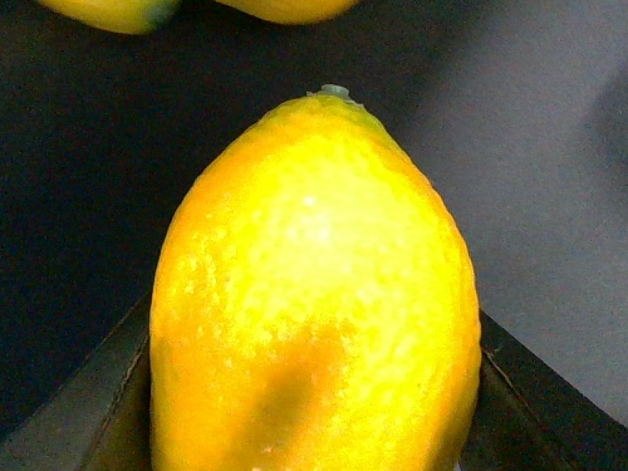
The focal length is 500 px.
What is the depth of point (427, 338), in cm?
6.7
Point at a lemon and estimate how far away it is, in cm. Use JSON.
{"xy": [310, 307], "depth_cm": 6.6}
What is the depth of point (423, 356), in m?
0.067
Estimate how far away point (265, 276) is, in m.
0.067
